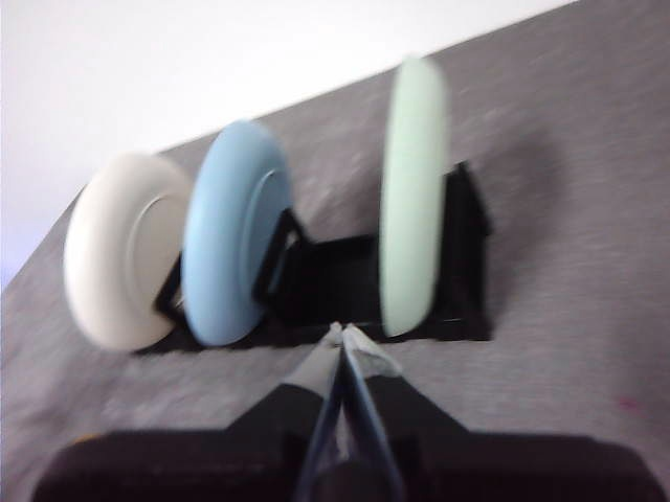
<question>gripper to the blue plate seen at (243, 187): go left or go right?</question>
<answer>left</answer>
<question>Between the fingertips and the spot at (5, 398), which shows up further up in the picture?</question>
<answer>the fingertips</answer>
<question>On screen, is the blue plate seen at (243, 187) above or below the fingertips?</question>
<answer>above</answer>
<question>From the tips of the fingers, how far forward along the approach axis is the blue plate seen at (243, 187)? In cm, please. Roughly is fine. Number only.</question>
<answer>22</answer>
